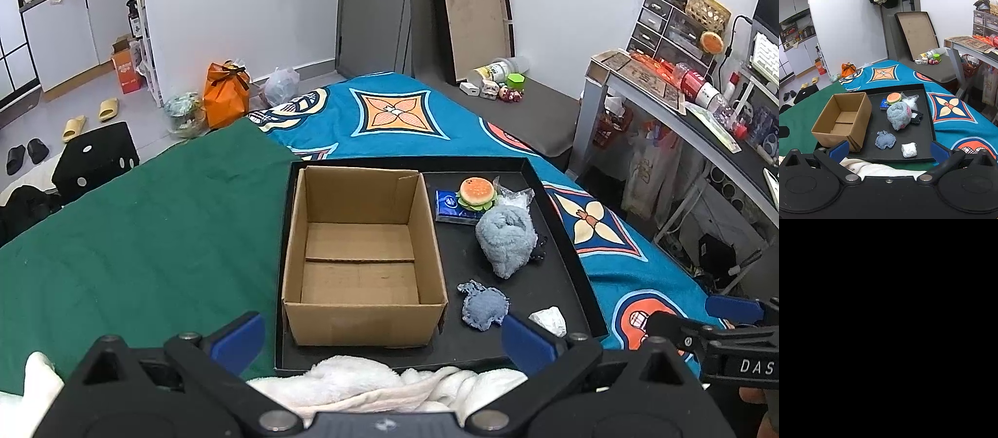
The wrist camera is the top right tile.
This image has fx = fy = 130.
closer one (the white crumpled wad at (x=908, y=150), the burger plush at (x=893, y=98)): white crumpled wad
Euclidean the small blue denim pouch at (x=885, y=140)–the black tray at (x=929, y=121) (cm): 17.1
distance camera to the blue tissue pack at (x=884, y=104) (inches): 19.7
